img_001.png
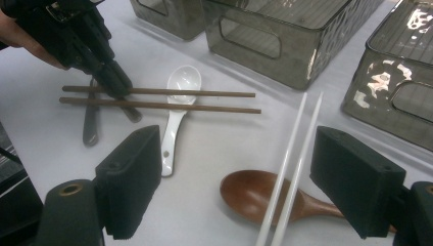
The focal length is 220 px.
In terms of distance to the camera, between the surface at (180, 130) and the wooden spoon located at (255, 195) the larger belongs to the surface at (180, 130).
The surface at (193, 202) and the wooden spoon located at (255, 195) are 5.6 cm apart.
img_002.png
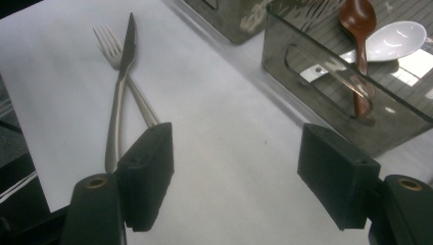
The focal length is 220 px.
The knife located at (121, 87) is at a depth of 25.9 cm.
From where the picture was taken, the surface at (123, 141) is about 23.2 cm away.
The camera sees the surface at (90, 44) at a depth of 30.0 cm.
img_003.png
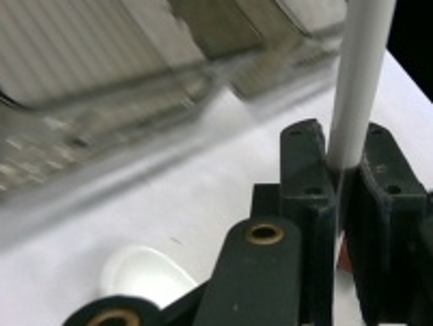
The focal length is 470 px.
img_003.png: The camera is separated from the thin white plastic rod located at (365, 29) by 6.8 cm.
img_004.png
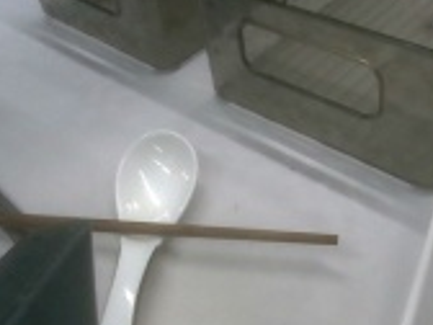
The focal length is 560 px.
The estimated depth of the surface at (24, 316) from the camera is 7.1 cm.
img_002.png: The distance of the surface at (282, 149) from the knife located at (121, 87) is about 19.3 cm.
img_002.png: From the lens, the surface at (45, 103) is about 26.3 cm away.
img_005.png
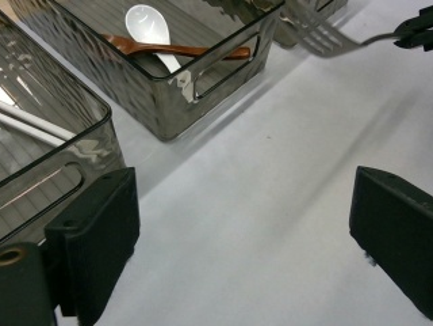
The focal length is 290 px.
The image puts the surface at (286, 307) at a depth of 20.3 cm.
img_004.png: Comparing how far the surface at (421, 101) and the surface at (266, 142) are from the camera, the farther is the surface at (266, 142).
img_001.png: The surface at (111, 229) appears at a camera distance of 6.8 cm.
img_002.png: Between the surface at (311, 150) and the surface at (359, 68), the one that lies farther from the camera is the surface at (359, 68).
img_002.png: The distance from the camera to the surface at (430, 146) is 20.2 cm.
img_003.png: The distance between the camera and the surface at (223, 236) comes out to 28.2 cm.
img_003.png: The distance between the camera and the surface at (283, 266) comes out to 6.4 cm.
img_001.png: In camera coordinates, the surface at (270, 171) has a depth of 20.1 cm.
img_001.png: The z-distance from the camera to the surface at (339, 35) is 23.9 cm.
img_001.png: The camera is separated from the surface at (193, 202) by 19.4 cm.
